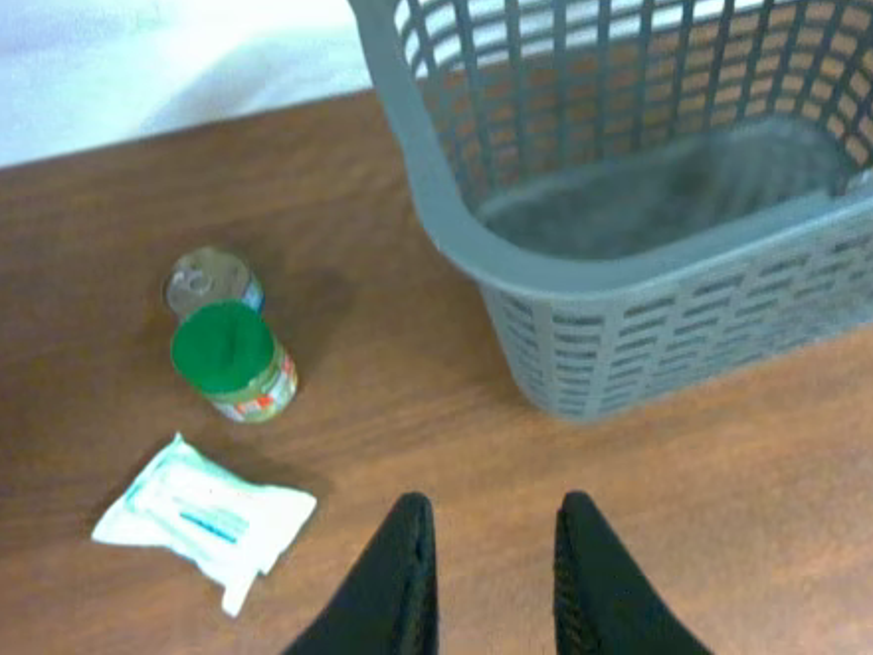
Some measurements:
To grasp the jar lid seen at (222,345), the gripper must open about 65 millimeters.
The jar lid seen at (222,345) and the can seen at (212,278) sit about 116 millimeters from each other.
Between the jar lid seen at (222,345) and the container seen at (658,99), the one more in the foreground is the jar lid.
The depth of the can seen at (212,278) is 543 millimeters.
